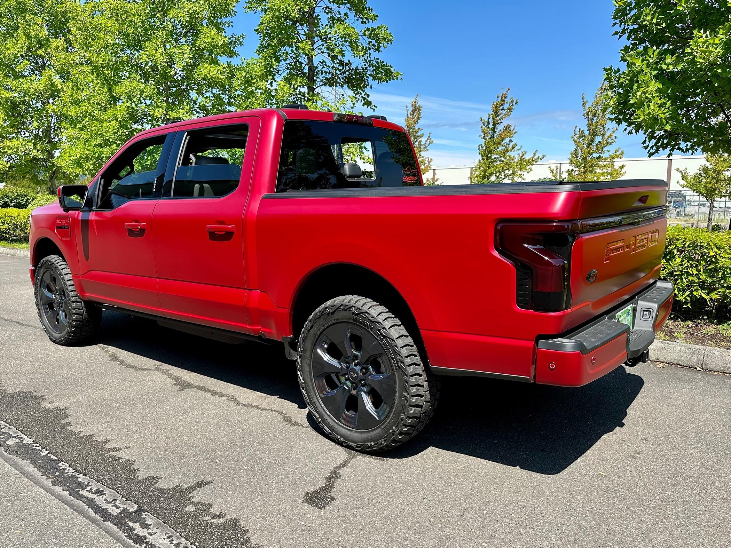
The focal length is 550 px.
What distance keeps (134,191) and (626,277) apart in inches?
147

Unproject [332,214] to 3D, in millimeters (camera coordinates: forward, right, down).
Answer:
(3135, -184, -335)

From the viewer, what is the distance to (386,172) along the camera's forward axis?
4512mm

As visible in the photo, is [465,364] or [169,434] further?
[169,434]

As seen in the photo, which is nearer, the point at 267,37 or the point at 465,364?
the point at 465,364

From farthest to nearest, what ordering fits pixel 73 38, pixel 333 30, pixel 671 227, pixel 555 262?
pixel 73 38 > pixel 333 30 > pixel 671 227 > pixel 555 262

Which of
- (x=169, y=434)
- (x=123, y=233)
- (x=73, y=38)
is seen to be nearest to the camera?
(x=169, y=434)

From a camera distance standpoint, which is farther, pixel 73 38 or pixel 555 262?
pixel 73 38

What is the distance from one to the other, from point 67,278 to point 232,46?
35.0 ft

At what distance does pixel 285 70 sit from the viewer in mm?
12172

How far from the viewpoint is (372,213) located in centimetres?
297

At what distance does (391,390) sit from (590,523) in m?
1.13

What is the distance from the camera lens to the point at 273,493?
2.76 meters

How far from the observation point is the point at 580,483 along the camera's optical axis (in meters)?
2.85

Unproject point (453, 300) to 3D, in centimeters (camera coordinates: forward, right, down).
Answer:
(274, 43, 13)

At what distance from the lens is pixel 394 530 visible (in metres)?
2.45

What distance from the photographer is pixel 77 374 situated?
4.61m

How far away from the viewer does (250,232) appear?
3.54m

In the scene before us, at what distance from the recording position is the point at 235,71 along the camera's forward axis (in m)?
12.8

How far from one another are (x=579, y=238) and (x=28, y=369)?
15.0 ft

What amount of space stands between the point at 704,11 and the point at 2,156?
76.6 ft

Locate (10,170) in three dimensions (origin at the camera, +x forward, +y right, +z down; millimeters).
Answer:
(22844, -14620, -4273)

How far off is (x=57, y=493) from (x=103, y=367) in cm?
217
